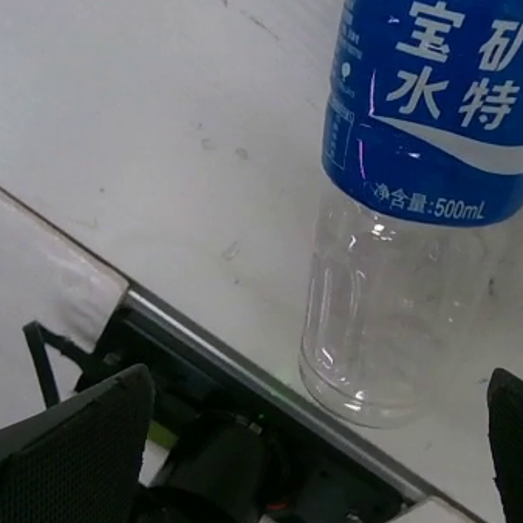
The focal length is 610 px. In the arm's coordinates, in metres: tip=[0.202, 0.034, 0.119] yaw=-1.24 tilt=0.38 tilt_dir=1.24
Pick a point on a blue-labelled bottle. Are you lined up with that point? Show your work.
Blue-labelled bottle: pixel (460, 79)
Spot straight below the gripper: (415, 185)
Offset right in the picture ≈ 0.021 m
Offset up in the picture ≈ 0.061 m
Picture right, in the arm's axes = (cos(yaw), sin(yaw)) = (cos(-1.24), sin(-1.24)) = (0.325, -0.946)
Picture up, in the arm's axes = (-sin(yaw), cos(yaw)) = (0.946, 0.325)
Move = offset right × picture right + offset up × picture up = 0.021 × (0.325, -0.946) + 0.061 × (0.946, 0.325) = (0.065, 0.000) m
New position = tip + move = (0.202, 0.034) + (0.065, 0.000) = (0.267, 0.034) m
Distance to move = √(0.065² + 0.000²) = 0.065 m
Lined up (within 0.02 m)? 0.065 ≥ 0.02, so no
